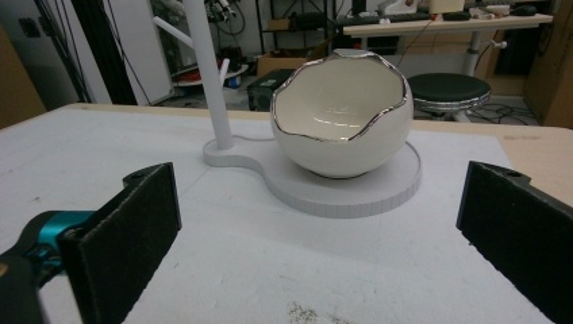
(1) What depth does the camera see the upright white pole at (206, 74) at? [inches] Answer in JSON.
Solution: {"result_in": 12.6}
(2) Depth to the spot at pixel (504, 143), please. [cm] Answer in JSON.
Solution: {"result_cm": 38.1}
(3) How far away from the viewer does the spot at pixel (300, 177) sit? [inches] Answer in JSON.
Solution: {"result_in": 11.6}
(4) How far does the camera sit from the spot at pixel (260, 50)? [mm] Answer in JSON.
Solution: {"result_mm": 3232}
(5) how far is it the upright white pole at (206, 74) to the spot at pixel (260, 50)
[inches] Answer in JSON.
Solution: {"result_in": 123.2}
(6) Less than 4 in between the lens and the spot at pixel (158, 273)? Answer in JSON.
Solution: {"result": false}
